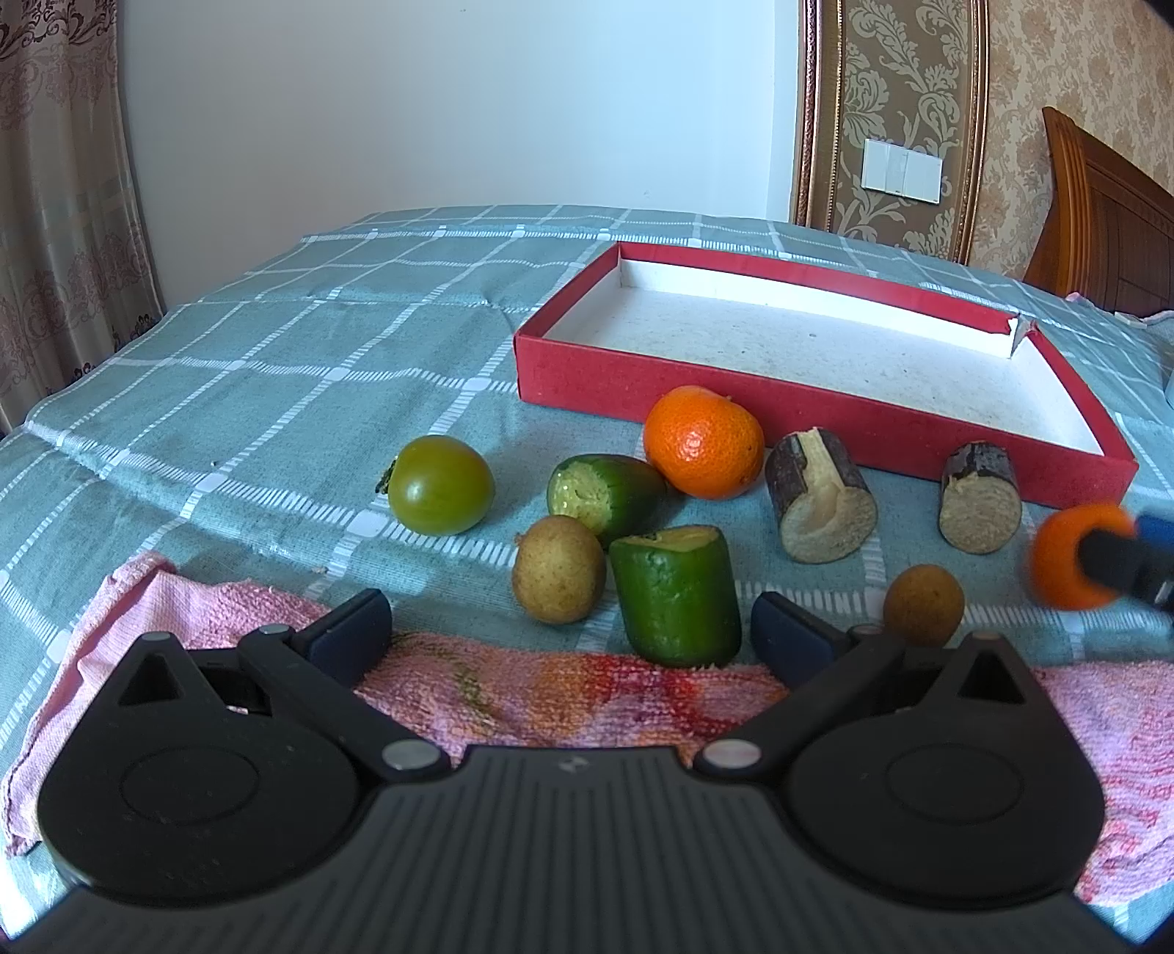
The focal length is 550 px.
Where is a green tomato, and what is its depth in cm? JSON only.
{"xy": [441, 485], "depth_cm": 16.9}
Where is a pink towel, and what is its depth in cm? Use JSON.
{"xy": [544, 690], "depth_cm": 11.9}
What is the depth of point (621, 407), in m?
0.231
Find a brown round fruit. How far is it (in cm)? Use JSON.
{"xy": [560, 567], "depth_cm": 14.2}
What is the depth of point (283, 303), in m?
0.390
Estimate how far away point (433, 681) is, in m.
0.119
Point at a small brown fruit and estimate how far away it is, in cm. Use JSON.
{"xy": [923, 606], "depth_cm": 12.9}
